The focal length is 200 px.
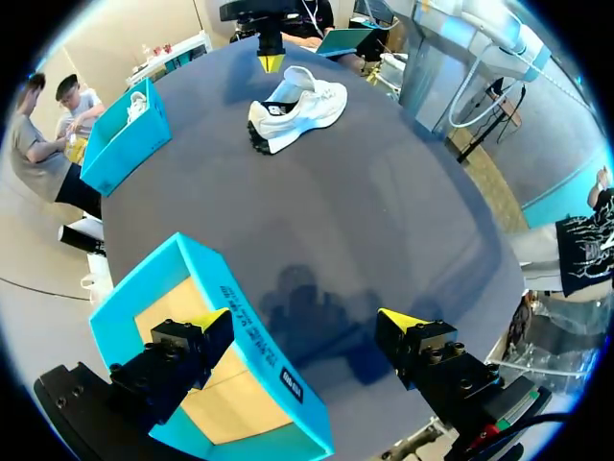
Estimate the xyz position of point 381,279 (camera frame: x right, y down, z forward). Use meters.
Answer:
(0.142, 0.082, 0.353)

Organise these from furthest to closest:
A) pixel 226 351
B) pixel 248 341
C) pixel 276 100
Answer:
pixel 276 100
pixel 226 351
pixel 248 341

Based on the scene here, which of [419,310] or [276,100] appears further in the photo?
[276,100]

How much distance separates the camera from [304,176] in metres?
0.411

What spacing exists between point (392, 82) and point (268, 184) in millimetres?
1735

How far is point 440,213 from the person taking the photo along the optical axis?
0.390m

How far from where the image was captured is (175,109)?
50.7 cm

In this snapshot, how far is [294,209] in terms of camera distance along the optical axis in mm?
391

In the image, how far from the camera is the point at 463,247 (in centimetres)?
36.8

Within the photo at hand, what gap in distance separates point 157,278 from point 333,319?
31.1cm

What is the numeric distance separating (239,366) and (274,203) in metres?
0.323

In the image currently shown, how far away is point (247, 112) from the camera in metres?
0.475

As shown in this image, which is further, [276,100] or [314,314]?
[276,100]

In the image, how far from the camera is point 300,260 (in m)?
0.363

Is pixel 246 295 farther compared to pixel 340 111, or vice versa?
pixel 340 111

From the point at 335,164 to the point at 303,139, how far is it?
0.101m

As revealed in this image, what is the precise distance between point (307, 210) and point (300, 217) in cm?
1.9

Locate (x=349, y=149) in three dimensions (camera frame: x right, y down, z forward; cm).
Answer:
(10.3, -19.8, 43.3)

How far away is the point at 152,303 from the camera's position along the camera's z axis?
32.4cm

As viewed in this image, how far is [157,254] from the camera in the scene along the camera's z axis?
0.223 metres

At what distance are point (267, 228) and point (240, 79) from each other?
1.916 ft

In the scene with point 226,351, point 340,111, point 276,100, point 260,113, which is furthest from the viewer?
point 340,111

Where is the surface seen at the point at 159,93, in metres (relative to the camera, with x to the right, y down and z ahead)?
(-0.652, -0.633, 0.560)
